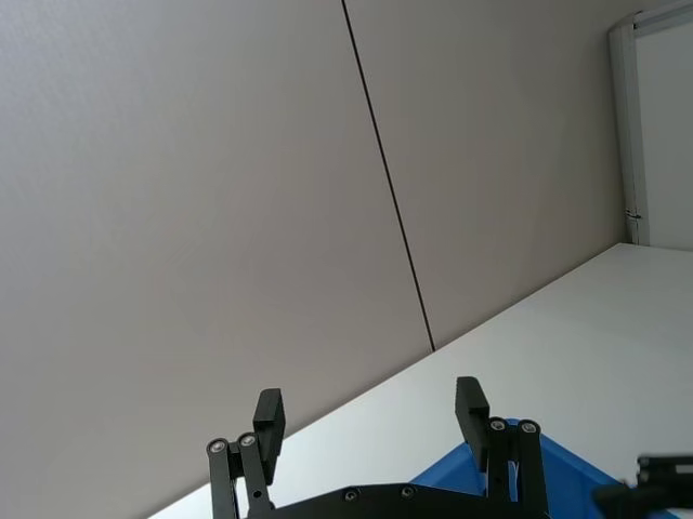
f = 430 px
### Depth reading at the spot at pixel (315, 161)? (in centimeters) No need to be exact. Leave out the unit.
49

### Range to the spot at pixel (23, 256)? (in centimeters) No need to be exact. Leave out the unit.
38

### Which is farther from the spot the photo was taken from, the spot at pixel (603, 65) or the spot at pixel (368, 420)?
spot at pixel (603, 65)

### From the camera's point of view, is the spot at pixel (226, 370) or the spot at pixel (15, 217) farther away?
spot at pixel (226, 370)

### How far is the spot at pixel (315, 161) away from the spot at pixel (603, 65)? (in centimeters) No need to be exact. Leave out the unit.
51

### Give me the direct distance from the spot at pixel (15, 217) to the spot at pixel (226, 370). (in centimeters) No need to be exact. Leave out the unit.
25

